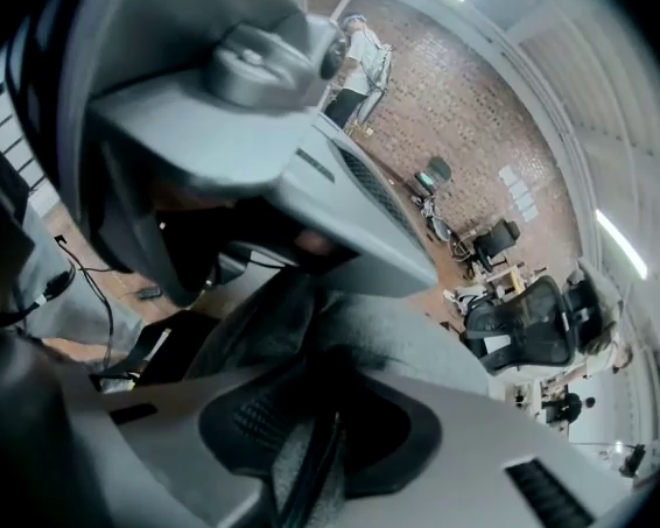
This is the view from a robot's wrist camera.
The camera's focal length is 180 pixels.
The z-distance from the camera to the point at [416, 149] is 2.40m.
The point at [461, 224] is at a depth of 2.82m.
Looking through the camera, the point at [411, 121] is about 2.15m away.
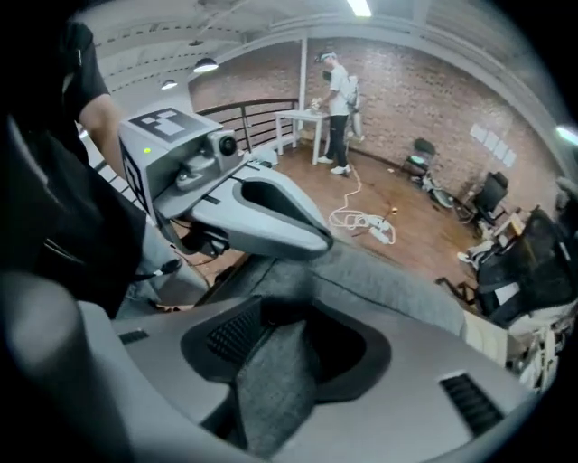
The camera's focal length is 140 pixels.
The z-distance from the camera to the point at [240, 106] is 1.60m.
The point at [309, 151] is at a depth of 2.59m.
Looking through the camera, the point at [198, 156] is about 0.11m away.
